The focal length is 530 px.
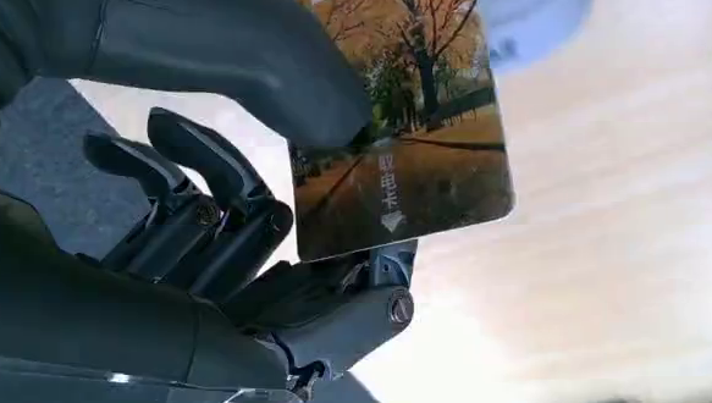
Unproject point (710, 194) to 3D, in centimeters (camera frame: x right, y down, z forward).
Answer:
(15.2, -0.3, 22.2)

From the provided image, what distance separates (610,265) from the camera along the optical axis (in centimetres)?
25.6

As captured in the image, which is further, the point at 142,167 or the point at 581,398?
the point at 581,398

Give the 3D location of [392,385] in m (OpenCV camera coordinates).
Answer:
(0.024, 0.120, 0.346)

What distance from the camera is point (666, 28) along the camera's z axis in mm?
174

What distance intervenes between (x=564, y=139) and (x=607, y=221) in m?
0.054

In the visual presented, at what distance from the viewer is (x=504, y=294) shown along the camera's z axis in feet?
0.906

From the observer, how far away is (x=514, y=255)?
0.837 feet

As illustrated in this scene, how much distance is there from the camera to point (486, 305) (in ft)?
0.930

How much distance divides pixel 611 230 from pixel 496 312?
7.8 centimetres

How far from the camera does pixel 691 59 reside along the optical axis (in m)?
0.181

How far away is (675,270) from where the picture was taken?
256 millimetres

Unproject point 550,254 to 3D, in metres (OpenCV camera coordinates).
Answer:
(0.093, 0.025, 0.253)

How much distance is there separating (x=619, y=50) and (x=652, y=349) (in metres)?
0.204

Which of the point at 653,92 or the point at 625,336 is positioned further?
the point at 625,336

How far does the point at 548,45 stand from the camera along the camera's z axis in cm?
17.9

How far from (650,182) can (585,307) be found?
89 millimetres

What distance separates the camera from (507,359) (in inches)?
12.60

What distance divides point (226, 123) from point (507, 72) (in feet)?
0.358

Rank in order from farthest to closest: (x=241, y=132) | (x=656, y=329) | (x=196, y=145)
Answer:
1. (x=656, y=329)
2. (x=241, y=132)
3. (x=196, y=145)

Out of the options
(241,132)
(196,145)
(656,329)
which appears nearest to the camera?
(196,145)

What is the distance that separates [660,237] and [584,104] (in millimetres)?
89

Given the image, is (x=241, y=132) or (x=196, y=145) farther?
(x=241, y=132)
